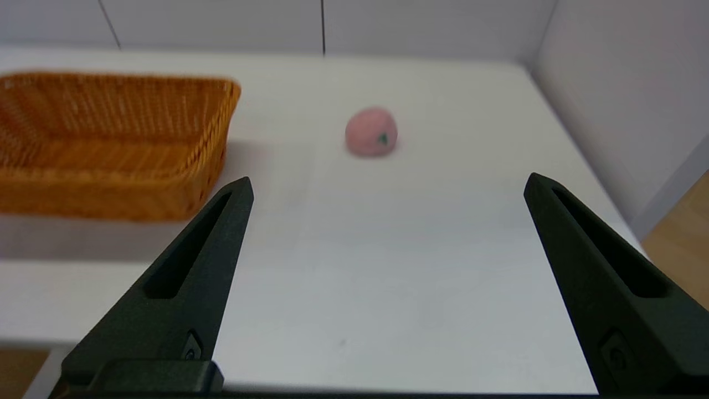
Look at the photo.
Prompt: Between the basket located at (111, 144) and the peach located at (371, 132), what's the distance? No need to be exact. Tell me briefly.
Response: Around 320 millimetres, point to point.

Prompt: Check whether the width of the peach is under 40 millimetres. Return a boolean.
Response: False

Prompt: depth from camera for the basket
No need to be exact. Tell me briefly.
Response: Approximately 436 millimetres.

